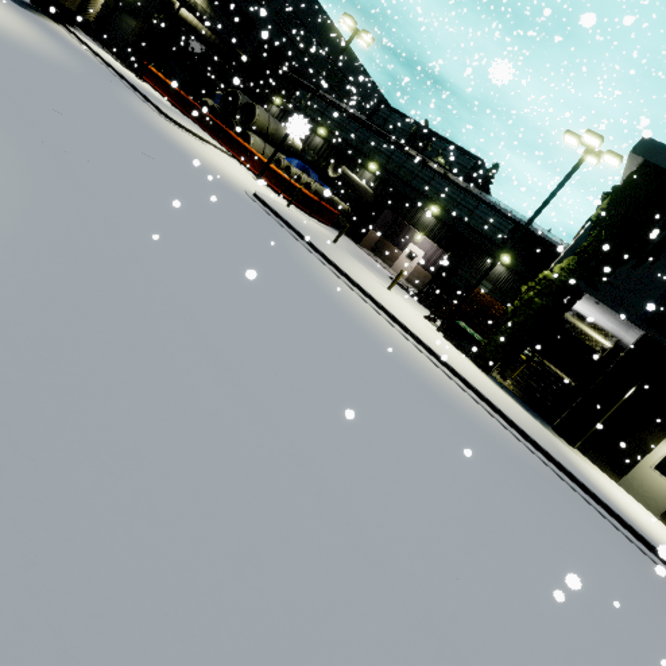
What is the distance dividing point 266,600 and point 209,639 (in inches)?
22.0

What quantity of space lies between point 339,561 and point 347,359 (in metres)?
5.23

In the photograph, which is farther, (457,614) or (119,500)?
(457,614)

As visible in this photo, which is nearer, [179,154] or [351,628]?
[351,628]

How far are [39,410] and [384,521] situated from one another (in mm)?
3799

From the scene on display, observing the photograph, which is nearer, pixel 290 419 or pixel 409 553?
pixel 409 553

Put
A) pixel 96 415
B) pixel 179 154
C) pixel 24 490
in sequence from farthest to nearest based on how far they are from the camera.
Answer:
1. pixel 179 154
2. pixel 96 415
3. pixel 24 490

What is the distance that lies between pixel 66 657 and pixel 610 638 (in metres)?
7.35

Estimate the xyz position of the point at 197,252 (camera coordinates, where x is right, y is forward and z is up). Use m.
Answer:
(-2.76, 8.62, 1.66)

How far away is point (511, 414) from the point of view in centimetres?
1458

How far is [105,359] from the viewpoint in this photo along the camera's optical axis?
14.2 feet

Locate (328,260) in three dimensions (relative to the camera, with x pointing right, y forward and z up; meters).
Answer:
(-0.20, 17.20, 2.98)

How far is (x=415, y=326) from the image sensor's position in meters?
16.9

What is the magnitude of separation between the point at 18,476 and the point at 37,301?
215 cm

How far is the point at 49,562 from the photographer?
2660 millimetres

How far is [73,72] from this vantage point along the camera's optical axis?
1651 cm

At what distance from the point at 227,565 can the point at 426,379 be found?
945cm

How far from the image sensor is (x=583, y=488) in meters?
12.9

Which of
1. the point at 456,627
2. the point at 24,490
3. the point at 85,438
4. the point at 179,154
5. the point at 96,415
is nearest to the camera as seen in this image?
the point at 24,490

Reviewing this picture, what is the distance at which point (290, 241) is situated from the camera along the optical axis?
16.2 metres

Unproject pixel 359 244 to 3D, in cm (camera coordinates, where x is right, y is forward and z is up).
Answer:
(197, 3203, 677)

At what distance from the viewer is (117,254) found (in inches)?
250

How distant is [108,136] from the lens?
38.2 ft
